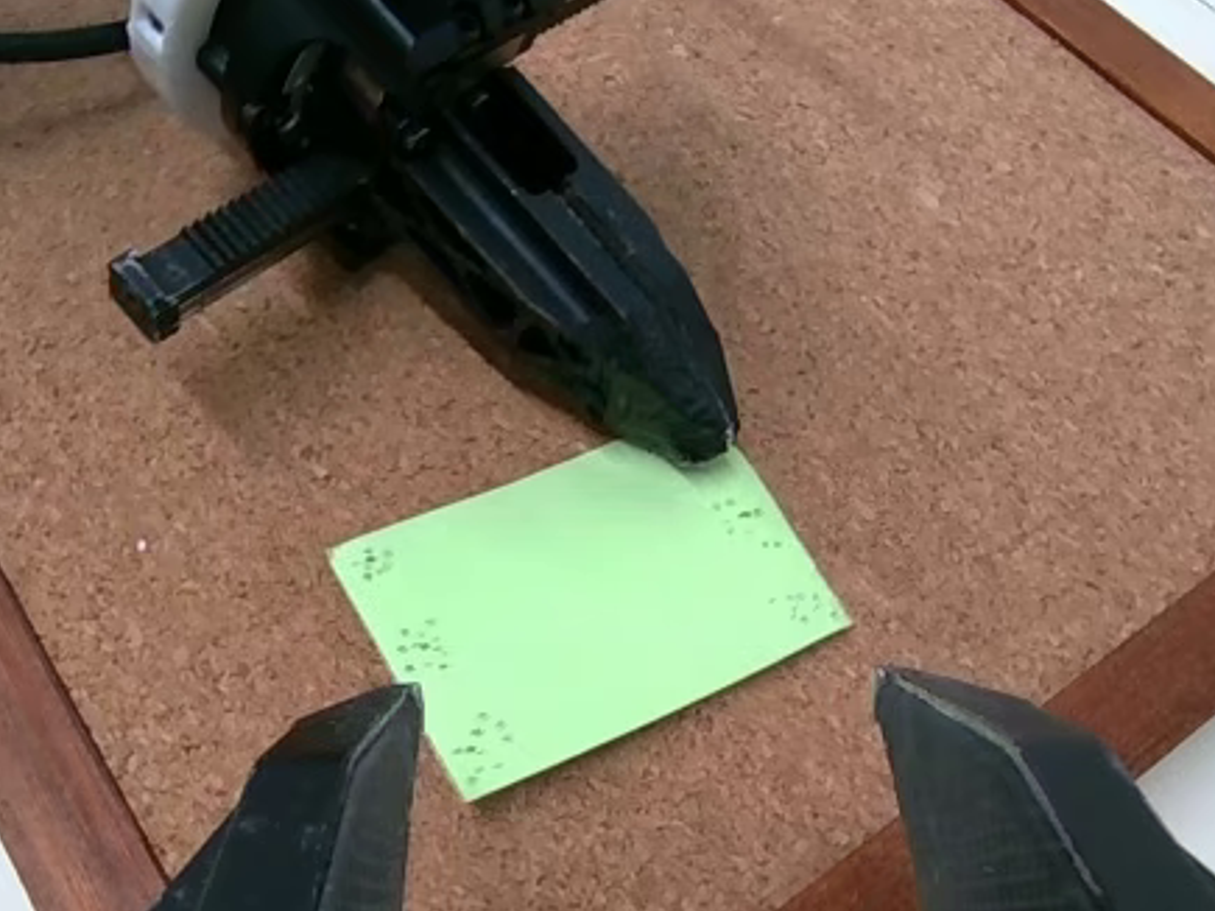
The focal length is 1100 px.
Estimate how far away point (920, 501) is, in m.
0.200
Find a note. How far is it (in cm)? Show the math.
Location: (587, 610)
Edges: (397, 678), (781, 509)
Apparent size = sqrt((781 - 397)**2 + (678 - 509)**2) = 420 px
Physical size ~ 7.5 cm
Depth = focal length * physical size / apparent size = 1100 * 7.5 / 420 = 19.6 cm
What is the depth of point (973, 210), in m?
0.233
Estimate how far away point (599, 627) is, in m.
0.186
